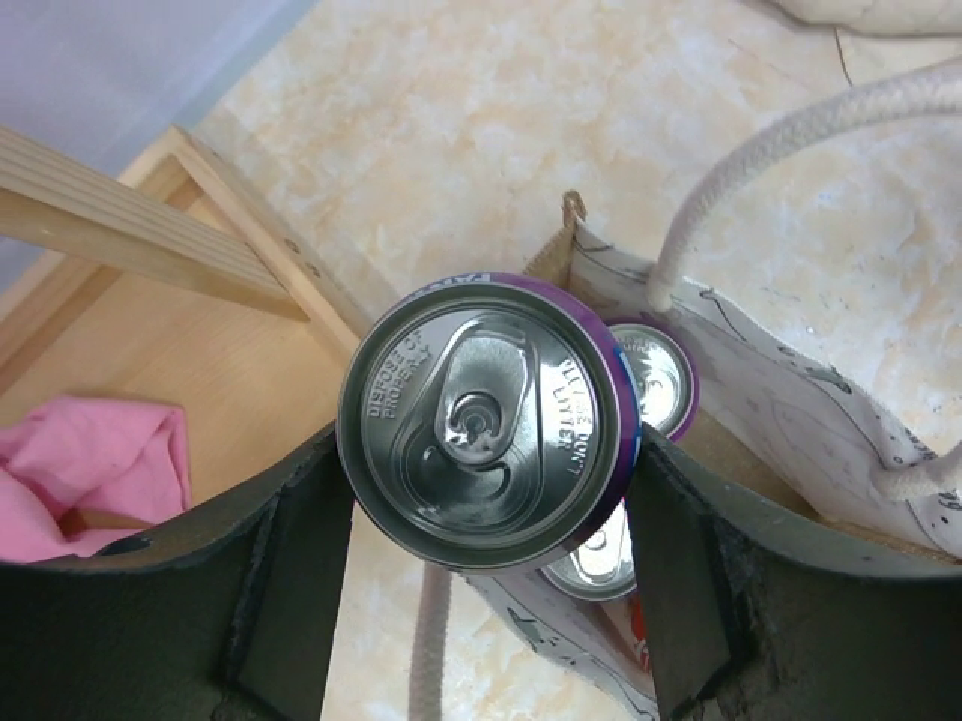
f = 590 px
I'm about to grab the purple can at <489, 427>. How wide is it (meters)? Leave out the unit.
0.063
